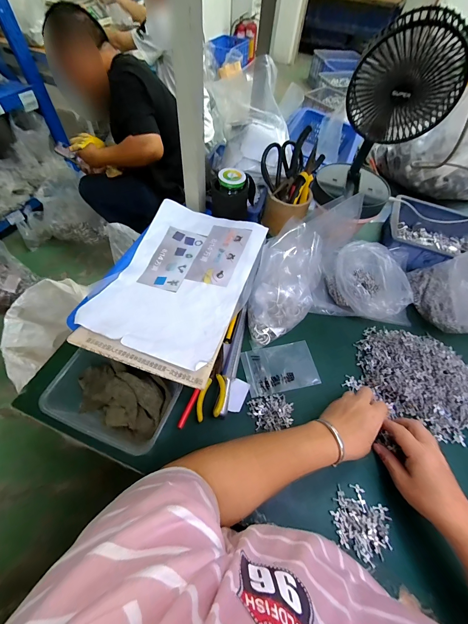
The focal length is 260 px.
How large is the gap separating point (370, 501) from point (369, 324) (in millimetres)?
291

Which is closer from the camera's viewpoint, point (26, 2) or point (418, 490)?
point (418, 490)

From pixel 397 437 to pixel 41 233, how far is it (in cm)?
179.6

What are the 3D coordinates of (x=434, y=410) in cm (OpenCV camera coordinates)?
(31.6, 15.6, 41.3)

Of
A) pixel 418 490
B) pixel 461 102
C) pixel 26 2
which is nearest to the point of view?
pixel 418 490

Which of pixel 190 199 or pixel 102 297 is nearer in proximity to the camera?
pixel 102 297

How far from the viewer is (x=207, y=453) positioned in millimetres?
298

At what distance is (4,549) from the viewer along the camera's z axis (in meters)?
0.83

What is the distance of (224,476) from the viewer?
277mm

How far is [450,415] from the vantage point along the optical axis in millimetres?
411

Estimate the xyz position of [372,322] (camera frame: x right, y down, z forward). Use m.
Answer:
(0.271, 0.020, 0.512)

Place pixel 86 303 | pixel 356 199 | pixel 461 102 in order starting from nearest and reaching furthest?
pixel 86 303 → pixel 356 199 → pixel 461 102

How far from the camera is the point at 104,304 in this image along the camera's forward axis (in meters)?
0.40

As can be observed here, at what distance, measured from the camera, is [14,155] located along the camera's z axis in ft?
4.79

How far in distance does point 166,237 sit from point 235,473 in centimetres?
38.8

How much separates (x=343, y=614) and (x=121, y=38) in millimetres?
2109

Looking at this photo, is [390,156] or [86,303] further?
[390,156]

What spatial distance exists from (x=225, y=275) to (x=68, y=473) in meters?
1.08

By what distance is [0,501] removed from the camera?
0.85 metres

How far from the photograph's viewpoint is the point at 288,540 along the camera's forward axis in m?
0.24

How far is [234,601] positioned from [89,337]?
31.2cm

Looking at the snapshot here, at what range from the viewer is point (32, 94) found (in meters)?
1.32

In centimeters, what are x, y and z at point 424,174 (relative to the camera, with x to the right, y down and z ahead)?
(49.5, -35.8, 68.0)
